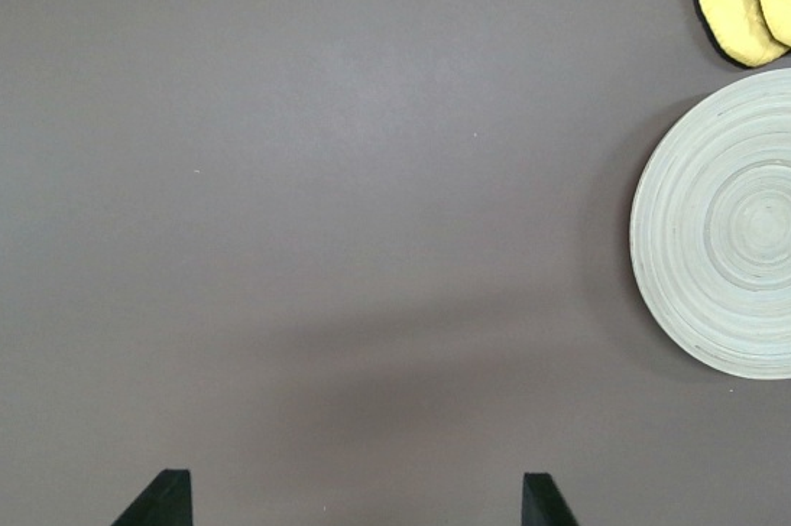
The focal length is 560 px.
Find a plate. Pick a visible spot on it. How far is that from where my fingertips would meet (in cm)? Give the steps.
Where the fingertips would meet: pixel (359, 484), depth ≈ 16.4 cm
Plate: pixel (742, 208), depth ≈ 55.0 cm
Ahead = object depth - fingertip depth = 55.0 - 16.4 = 38.6 cm
Right of the fingertips ≈ 35.4 cm
Down from the fingertips ≈ -12.5 cm
Straight-line distance = sqrt(ahead^2 + right^2 + down^2) = sqrt(38.6^2 + 35.4^2 + (-12.5)^2) = 53.8 cm
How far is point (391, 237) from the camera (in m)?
0.56
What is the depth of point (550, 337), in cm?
58.1
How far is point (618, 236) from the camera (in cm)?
56.6
